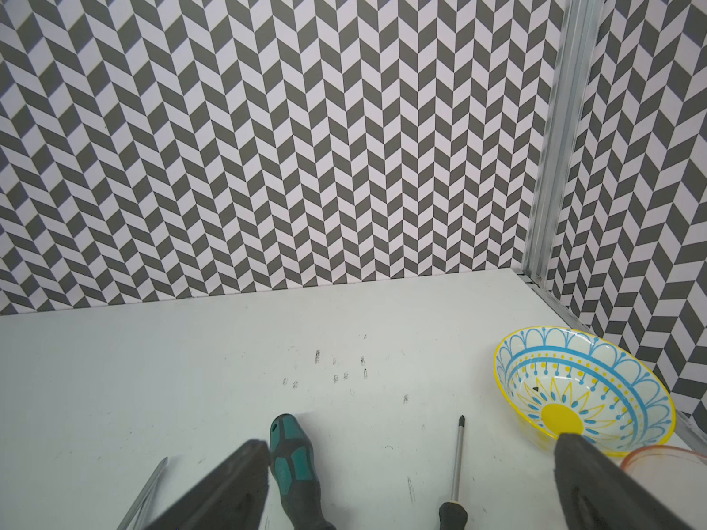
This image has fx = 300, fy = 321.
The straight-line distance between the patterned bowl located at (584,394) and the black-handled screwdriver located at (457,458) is 12.8 centimetres.
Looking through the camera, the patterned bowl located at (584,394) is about 23.4 centimetres away.
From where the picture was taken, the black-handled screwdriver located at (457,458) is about 21.6 centimetres away.
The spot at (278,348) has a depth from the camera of 36.0 centimetres.
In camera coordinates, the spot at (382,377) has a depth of 30.1 centimetres.
